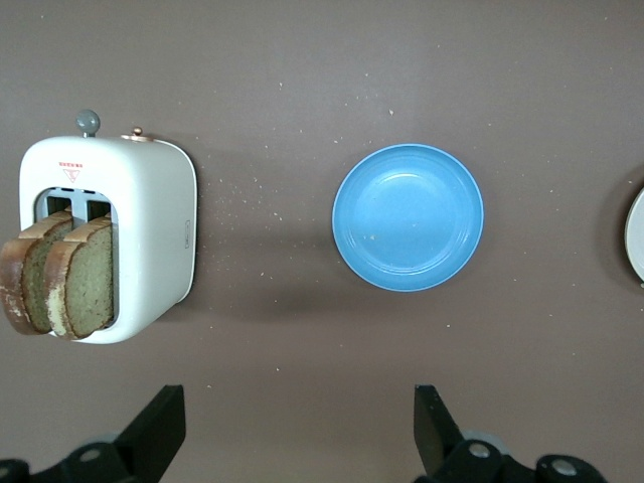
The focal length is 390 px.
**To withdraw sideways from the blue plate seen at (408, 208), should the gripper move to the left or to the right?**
left

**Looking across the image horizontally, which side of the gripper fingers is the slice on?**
left

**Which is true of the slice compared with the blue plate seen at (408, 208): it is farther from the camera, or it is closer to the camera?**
closer

